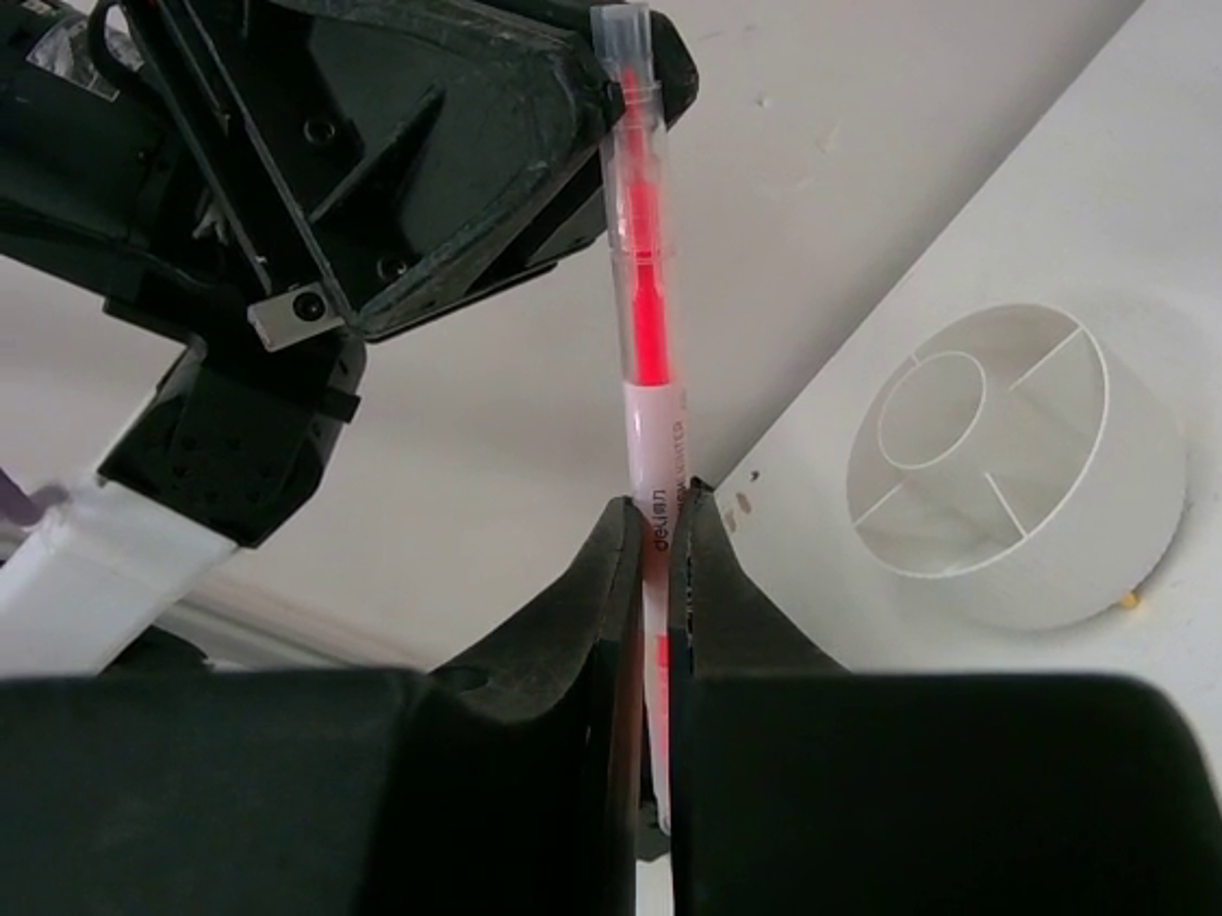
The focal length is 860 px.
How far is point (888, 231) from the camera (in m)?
0.688
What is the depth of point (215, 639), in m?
0.671
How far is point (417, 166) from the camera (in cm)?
15.2
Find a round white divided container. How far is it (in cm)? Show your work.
Location: (1021, 465)
Edge pixels: (912, 581), (1126, 368)
Size in the image = √((1126 - 912)² + (581 - 368)²) = 302 px
Physical size ≈ 13.1 cm
Depth = focal length × physical size / size in the image = 860 × 13.1 / 302 = 37.3 cm
